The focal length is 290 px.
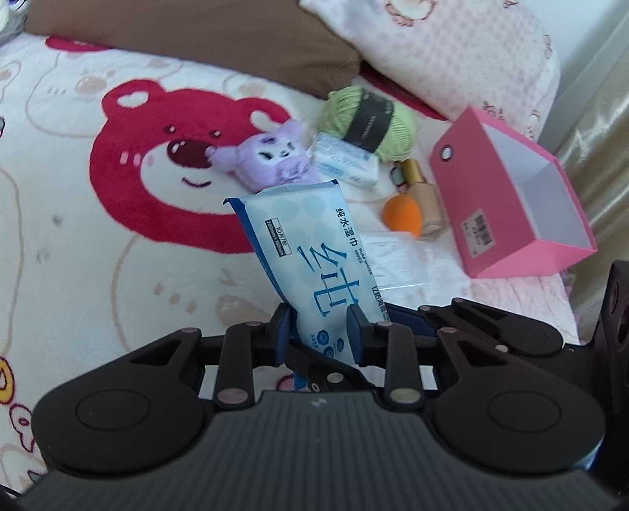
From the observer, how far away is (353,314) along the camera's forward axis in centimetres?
12.9

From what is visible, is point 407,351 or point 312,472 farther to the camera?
point 407,351

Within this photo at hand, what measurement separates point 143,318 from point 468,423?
0.21 m

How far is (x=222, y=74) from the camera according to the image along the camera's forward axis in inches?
12.94

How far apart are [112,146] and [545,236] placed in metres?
0.69

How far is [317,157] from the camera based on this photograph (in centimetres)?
30.9

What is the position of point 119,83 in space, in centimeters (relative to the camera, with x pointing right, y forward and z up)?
(-24.7, 26.5, 19.9)

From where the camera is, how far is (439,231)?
329 millimetres

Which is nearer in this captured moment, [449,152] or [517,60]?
[449,152]

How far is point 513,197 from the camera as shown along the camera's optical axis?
26.3cm

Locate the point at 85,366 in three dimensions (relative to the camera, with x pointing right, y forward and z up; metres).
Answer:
(-0.163, 0.144, -0.088)

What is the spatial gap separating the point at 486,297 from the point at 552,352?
230 mm

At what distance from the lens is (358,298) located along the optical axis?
163 mm

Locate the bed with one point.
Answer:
[59, 220]

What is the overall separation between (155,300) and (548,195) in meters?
0.64

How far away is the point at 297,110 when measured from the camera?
351 mm

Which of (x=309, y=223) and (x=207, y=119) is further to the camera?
(x=207, y=119)

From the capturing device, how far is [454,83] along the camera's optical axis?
42.7cm

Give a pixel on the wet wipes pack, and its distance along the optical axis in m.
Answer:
[315,267], 0.154 m
